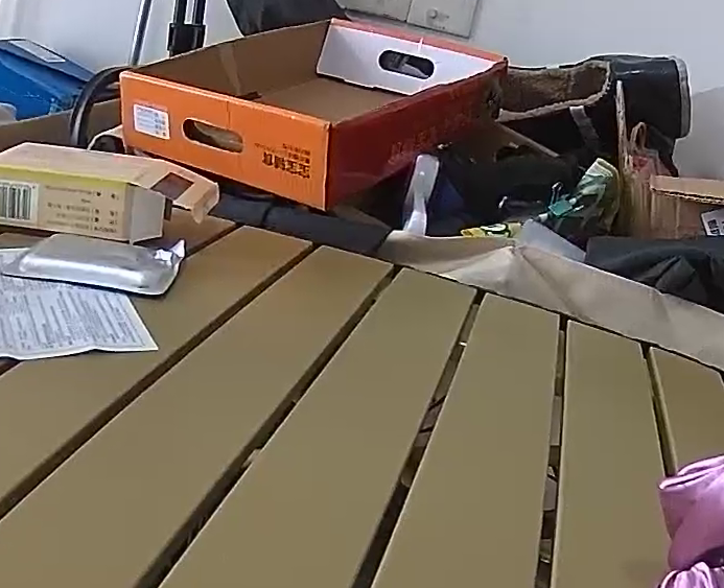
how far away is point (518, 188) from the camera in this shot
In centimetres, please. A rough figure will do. 65
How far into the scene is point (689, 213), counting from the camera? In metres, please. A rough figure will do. 0.66
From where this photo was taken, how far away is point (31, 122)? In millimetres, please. 774
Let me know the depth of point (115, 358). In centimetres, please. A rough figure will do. 35
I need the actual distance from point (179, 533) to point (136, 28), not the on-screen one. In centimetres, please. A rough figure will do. 104
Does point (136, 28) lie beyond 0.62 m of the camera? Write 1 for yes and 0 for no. 1
